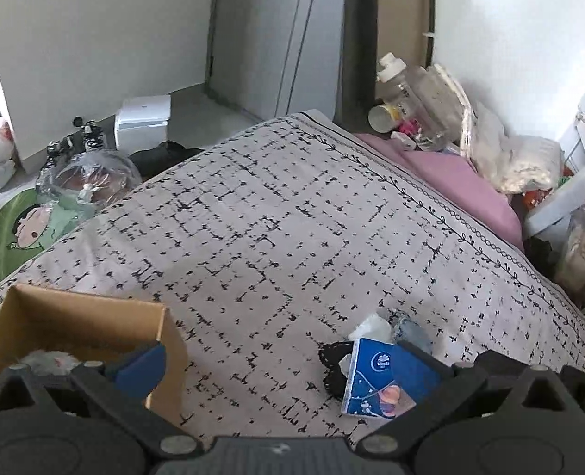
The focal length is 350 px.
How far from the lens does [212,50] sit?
1.35 metres

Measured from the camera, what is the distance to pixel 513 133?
766 millimetres

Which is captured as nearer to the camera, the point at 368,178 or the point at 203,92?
the point at 368,178

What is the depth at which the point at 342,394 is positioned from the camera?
0.29m

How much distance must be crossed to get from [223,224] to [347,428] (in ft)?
0.88

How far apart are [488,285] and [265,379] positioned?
32.4cm

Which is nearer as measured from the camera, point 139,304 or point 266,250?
point 139,304

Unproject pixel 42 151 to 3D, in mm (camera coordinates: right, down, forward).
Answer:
(-914, -338, 1001)

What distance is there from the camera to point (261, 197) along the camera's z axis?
17.58 inches

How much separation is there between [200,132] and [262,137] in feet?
2.87

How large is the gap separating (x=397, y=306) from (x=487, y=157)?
431mm

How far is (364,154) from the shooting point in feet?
1.78

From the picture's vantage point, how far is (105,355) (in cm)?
27.6

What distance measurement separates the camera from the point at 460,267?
43.4 cm

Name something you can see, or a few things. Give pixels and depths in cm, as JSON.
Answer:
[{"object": "white tissue", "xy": [371, 325], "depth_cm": 32.3}, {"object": "open cardboard box", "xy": [75, 323], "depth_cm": 24.8}, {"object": "patterned bedspread", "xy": [283, 230], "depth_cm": 42.0}, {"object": "pink pillow", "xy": [460, 180], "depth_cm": 56.7}, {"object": "green cushion", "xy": [15, 235], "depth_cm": 81.9}, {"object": "blue tissue pack", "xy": [381, 378], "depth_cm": 28.0}]

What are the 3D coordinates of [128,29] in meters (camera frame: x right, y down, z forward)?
(-0.587, -0.779, 0.997)

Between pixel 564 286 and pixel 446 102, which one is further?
pixel 564 286

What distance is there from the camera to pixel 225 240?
1.306 ft
